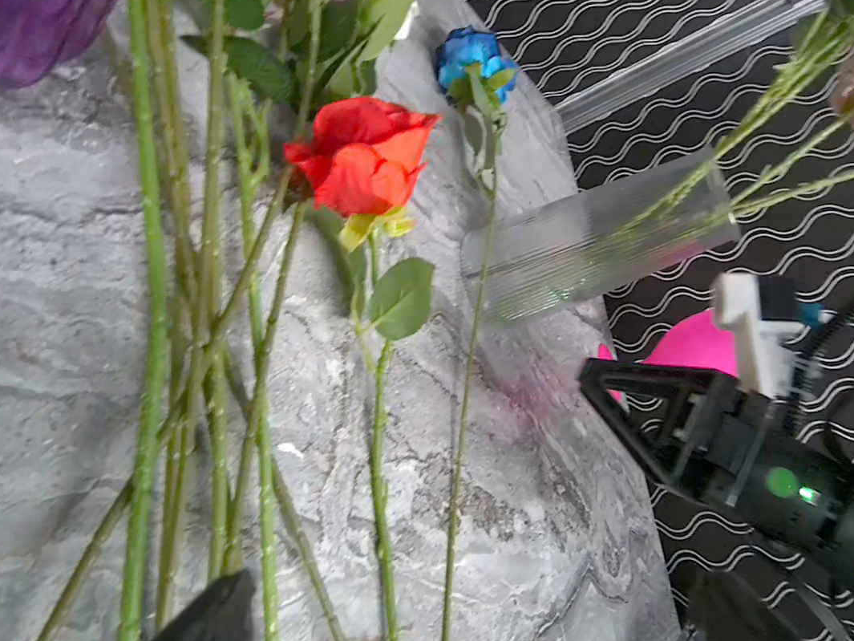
If the image were spun a whole turn in its own plane, would the vase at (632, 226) lie to the right or left of the red rose at (359, 163)?
[a] left [b] right
[b] right
After mirroring the image top-to-bottom, is the vase on the right or left side?
[a] right [b] left
[a] right
